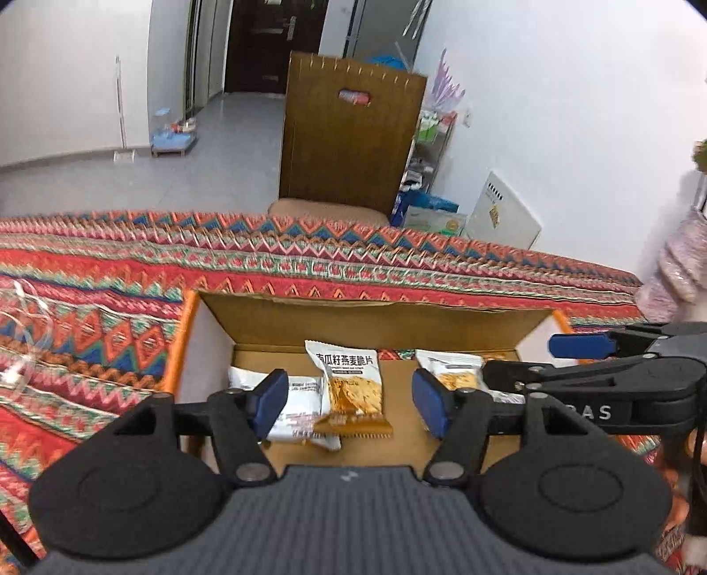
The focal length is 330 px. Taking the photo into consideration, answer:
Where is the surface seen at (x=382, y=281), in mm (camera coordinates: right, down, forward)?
(34, -15, 369)

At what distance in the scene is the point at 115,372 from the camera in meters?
0.222

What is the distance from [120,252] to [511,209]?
1221 mm

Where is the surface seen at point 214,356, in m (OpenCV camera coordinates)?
(-0.100, 0.045, 0.224)

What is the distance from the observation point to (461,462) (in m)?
0.063

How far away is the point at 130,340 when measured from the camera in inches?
9.72

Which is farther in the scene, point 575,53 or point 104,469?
point 575,53

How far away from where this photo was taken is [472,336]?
293mm

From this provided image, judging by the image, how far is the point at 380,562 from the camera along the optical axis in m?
0.036

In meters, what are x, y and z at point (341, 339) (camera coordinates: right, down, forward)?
(-0.008, 0.037, 0.274)

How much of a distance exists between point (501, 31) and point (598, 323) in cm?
147.6

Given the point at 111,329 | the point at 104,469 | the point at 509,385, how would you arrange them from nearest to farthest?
the point at 104,469 → the point at 509,385 → the point at 111,329

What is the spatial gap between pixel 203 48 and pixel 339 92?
3070 millimetres

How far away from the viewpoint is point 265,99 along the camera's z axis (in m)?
3.569

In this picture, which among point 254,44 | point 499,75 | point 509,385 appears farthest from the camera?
point 254,44

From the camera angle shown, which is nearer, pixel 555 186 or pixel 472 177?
pixel 555 186

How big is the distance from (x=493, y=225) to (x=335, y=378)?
1.205 m

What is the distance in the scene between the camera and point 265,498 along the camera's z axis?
0.164 feet

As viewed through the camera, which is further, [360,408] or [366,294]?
[366,294]

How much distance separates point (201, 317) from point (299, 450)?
117 mm

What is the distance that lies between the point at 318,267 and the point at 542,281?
33.5cm

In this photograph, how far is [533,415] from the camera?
78 mm

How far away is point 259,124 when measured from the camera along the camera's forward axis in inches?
110.22
